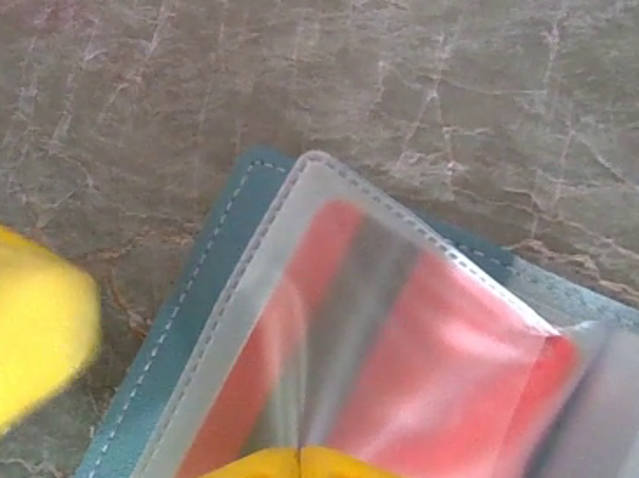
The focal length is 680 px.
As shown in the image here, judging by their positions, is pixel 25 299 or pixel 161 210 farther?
pixel 161 210

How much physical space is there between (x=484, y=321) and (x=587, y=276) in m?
0.020

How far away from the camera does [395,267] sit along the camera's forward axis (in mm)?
135

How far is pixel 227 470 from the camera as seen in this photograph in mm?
82

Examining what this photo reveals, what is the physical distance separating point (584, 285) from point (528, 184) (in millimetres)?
22

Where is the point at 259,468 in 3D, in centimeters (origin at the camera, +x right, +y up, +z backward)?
(-0.7, -2.8, -8.3)

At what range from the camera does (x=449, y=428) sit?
0.123 metres

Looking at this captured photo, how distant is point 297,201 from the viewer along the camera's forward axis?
147 mm

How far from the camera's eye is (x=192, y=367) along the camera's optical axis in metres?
0.145

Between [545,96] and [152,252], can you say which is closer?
[545,96]

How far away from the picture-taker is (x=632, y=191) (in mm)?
126

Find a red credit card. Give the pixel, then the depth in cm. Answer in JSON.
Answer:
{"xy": [437, 355], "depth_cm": 12.7}

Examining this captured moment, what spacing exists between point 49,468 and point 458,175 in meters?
0.111

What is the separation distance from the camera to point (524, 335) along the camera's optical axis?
12.3 centimetres

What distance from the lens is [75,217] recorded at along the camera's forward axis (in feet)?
0.562

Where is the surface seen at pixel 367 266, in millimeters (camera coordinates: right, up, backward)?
(10, -5, -137)

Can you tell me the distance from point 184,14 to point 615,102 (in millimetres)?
108

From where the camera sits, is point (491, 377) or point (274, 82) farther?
point (274, 82)
